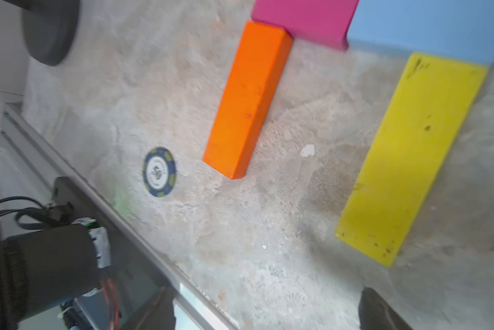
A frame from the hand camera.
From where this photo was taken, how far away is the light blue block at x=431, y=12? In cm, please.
Maybe 10.3 cm.
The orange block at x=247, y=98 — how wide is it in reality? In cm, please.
3.1 cm
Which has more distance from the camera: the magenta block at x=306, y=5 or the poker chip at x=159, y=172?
The more distant is the poker chip.
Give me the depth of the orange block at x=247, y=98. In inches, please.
5.8 in or so.
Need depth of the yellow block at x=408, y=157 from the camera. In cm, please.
Maybe 10.8 cm.
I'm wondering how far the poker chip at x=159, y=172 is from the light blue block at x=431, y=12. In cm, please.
Close to 20.4 cm.
